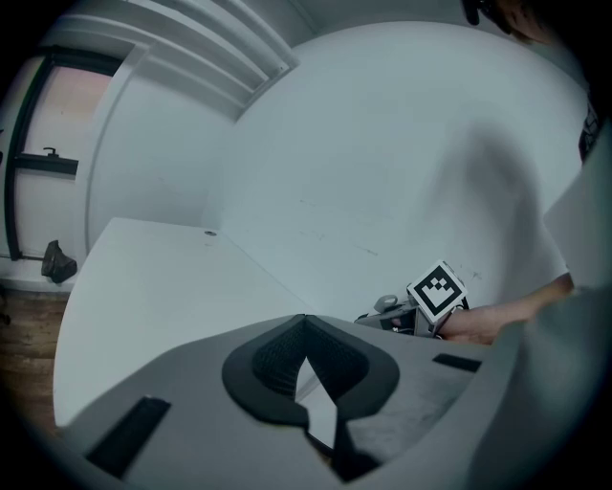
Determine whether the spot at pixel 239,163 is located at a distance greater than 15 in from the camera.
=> yep
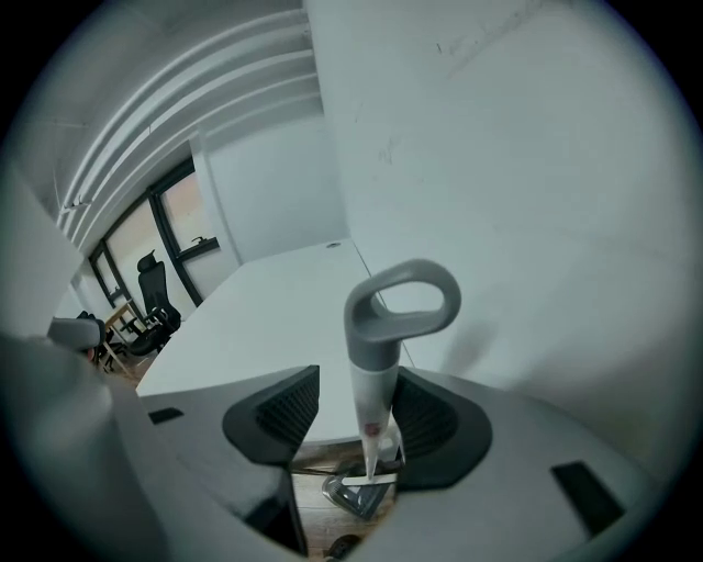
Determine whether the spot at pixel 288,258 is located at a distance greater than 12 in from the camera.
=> yep
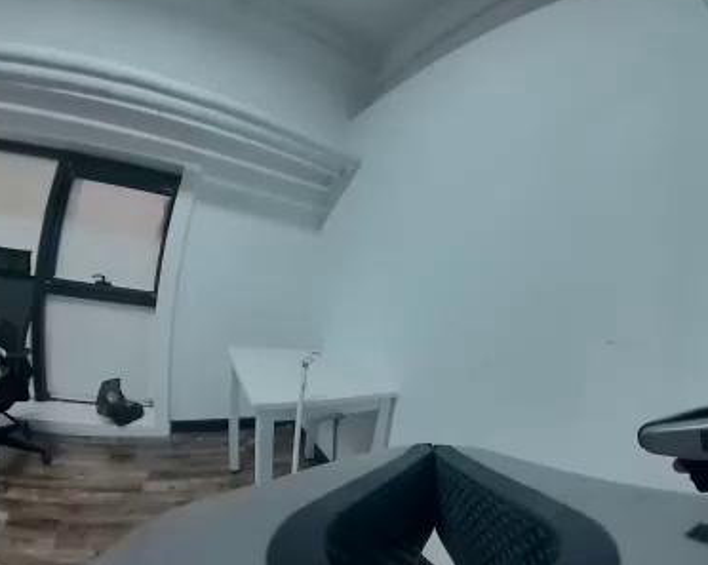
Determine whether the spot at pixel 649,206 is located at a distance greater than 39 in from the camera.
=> nope
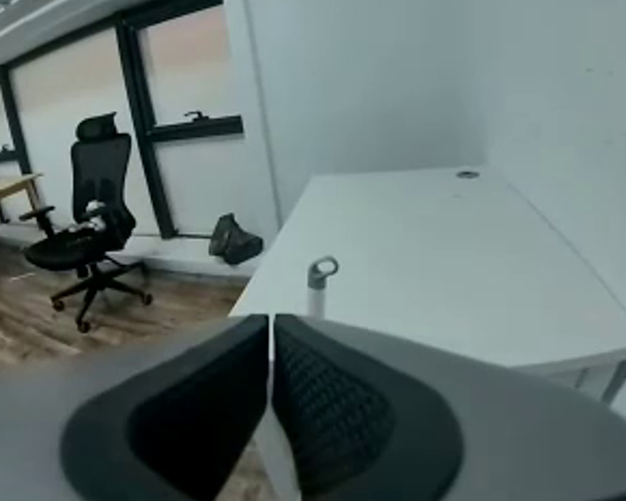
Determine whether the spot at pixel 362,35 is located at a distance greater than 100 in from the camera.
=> nope
